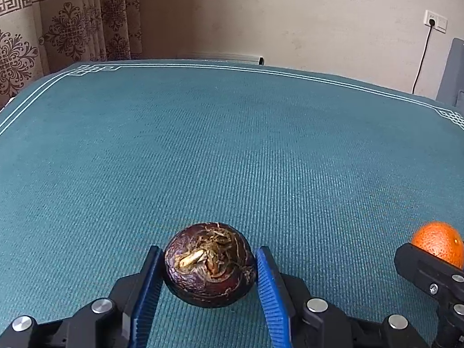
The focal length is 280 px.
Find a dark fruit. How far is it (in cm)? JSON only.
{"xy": [208, 270], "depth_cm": 10.6}
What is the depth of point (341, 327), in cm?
6.6
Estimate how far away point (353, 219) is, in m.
0.19
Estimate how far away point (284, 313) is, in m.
0.08
